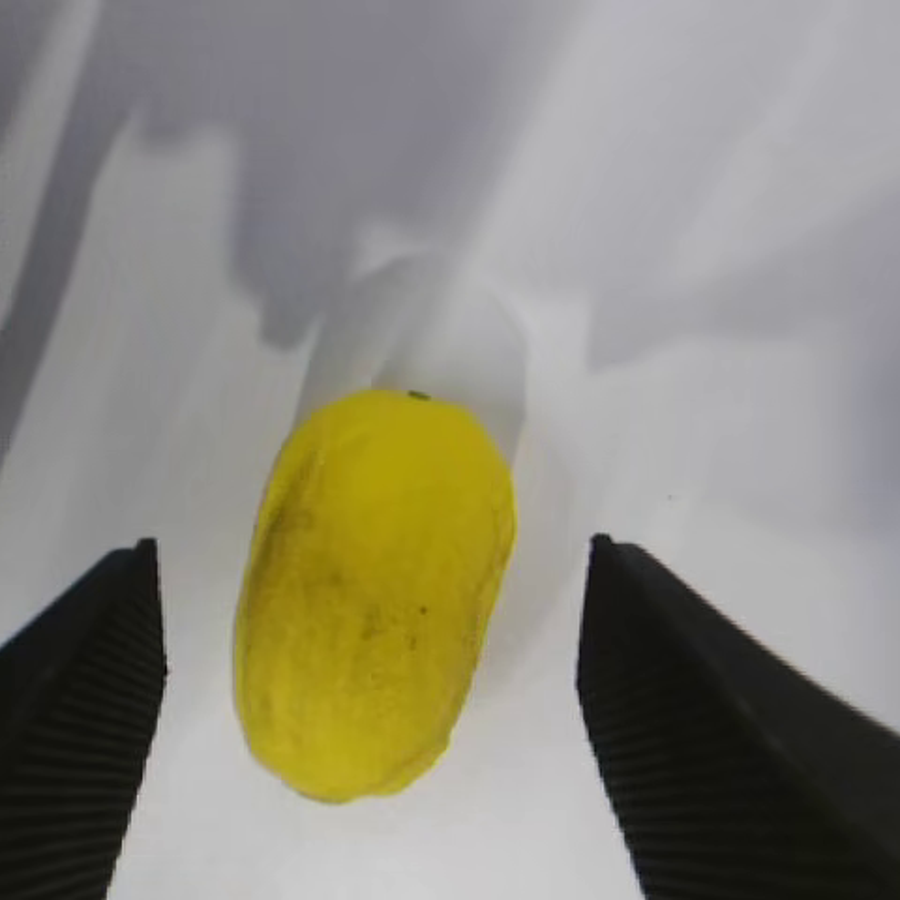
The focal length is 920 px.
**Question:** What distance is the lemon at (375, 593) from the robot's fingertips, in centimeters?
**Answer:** 2 cm

